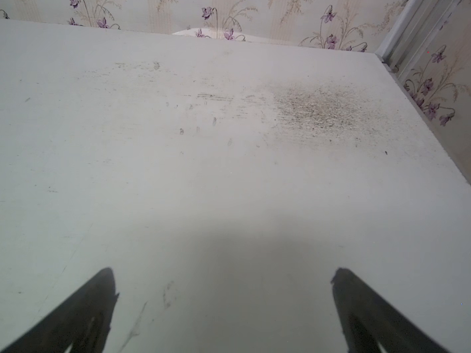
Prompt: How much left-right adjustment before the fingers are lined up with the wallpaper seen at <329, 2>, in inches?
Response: Right 7 in

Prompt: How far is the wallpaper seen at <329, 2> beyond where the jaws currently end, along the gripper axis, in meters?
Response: About 0.38 m

